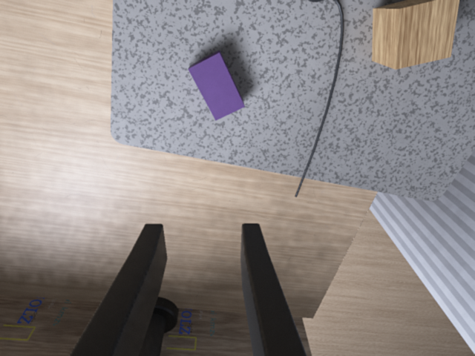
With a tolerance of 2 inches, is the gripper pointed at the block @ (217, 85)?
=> yes
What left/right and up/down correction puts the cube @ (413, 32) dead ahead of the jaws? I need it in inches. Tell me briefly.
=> Move 7.6 inches right and 3.0 inches up to align with the cube @ (413, 32).
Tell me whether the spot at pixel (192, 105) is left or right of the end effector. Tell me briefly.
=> Going by the photo, left.
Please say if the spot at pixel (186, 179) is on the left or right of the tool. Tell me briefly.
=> Confirmed: left.
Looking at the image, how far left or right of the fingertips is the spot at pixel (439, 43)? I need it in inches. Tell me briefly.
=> About 8.7 inches right, I think.
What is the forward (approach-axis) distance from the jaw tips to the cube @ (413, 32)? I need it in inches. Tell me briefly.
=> 7.8 inches or so.
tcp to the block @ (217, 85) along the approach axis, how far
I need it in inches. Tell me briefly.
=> Looks like 9.0 inches.
